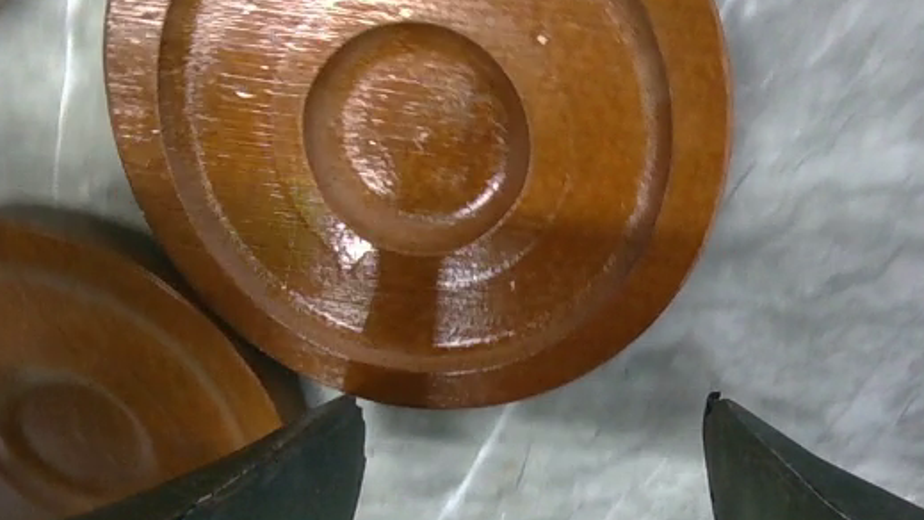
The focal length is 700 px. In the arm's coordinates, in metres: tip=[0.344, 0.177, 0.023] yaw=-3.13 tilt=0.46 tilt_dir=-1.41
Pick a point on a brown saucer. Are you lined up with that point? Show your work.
Brown saucer: pixel (424, 132)
Where the gripper would land: (537, 394)
Offset right in the image ≈ -0.019 m
Offset up in the image ≈ 0.058 m
Image right, in the arm's axes = (cos(yaw), sin(yaw)) = (cos(-3.13), sin(-3.13)) = (-1.000, -0.012)
Image up, in the arm's axes = (-sin(yaw), cos(yaw)) = (0.012, -1.000)
Move = offset right × image right + offset up × image up = -0.019 × (-1.000, -0.012) + 0.058 × (0.012, -1.000) = (0.020, -0.058) m
New position = tip + move = (0.344, 0.177) + (0.020, -0.058) = (0.364, 0.119) m
Length of the move = √(0.020² + (-0.058)²) = 0.061 m
Lined up (within 0.02 m)? 0.061 ≥ 0.02, so no
